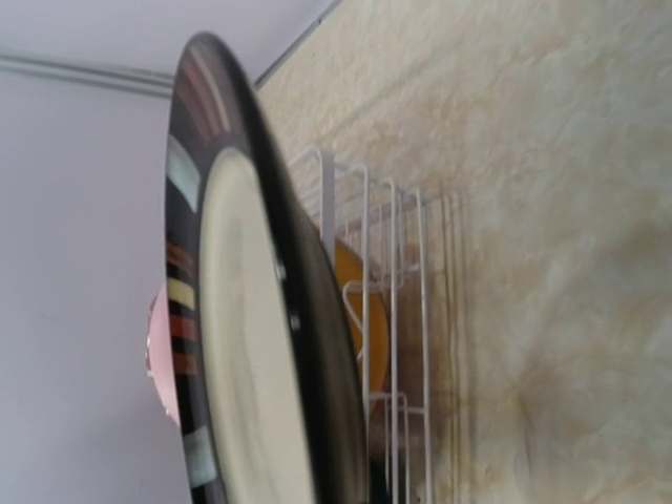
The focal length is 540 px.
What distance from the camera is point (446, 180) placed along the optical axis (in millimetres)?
421

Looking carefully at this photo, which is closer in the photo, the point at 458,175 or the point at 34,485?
the point at 458,175

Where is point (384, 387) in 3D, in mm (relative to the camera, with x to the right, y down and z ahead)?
(46, 115, 446)

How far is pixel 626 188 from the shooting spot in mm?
278

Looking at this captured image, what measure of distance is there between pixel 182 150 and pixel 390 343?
28.2 centimetres

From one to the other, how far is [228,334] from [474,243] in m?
0.231

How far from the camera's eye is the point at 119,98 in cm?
88.8

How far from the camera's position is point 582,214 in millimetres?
304

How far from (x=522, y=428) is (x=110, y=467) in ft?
2.236

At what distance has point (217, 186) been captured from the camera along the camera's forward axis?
0.185m

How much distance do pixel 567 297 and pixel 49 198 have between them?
2.571ft

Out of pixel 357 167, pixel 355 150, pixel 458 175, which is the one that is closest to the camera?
pixel 458 175

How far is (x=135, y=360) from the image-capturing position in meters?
0.823

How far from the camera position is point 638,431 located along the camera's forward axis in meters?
0.255

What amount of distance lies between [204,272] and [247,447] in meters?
0.075

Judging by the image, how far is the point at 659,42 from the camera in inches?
10.24

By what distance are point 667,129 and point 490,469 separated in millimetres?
245

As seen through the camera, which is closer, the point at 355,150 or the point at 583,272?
the point at 583,272

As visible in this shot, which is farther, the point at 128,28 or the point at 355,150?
the point at 128,28

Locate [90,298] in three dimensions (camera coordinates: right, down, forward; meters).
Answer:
(-0.382, 0.074, 0.808)

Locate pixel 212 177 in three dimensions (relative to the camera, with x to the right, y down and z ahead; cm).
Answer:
(-4.2, -2.6, 18.6)

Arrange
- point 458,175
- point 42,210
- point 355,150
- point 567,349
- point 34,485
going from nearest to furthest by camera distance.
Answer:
point 567,349, point 458,175, point 355,150, point 34,485, point 42,210

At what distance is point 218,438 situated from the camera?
0.762 ft
